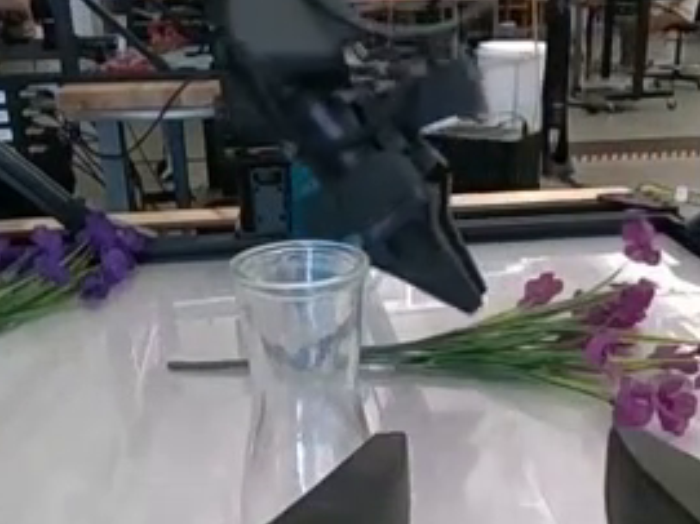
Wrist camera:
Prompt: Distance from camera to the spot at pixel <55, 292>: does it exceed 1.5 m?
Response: no

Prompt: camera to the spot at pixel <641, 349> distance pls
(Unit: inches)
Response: roughly 19.7 in

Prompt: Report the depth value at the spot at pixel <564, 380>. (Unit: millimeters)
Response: roughly 485 mm

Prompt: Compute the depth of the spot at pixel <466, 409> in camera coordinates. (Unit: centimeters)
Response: roughly 47.1 cm

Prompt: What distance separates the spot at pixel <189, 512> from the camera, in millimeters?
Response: roughly 387 mm

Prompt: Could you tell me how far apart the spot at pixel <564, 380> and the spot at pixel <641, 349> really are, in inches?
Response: roughly 2.3 in

